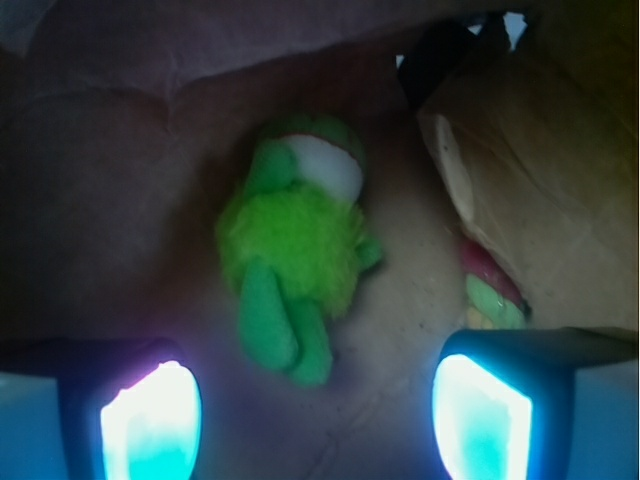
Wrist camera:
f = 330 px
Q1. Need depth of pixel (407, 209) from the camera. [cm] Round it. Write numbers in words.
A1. twelve centimetres

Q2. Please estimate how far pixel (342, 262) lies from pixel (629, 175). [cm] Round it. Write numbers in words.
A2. eleven centimetres

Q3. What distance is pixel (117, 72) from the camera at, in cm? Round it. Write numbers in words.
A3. six centimetres

